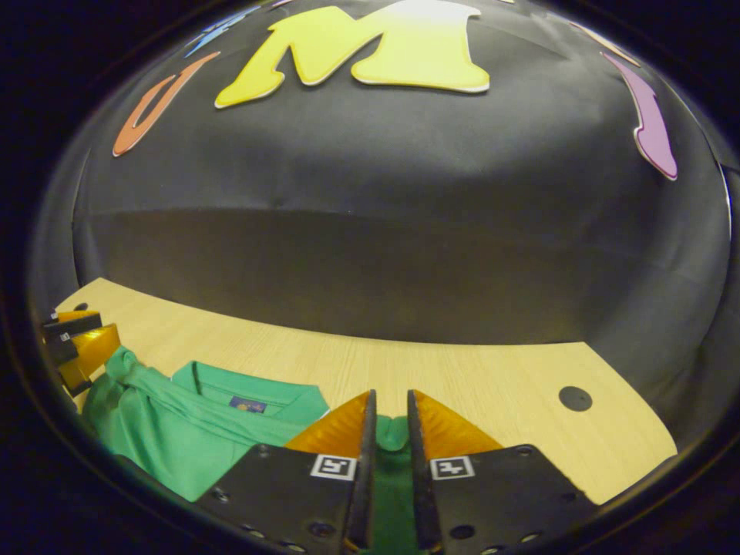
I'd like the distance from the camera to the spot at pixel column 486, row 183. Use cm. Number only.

19.7

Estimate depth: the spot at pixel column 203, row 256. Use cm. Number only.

26.8

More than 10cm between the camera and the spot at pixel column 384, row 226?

Yes

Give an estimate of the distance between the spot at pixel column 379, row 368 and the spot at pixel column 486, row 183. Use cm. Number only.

24.9

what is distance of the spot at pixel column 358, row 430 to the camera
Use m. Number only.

0.090

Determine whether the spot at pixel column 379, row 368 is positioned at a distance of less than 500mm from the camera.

Yes

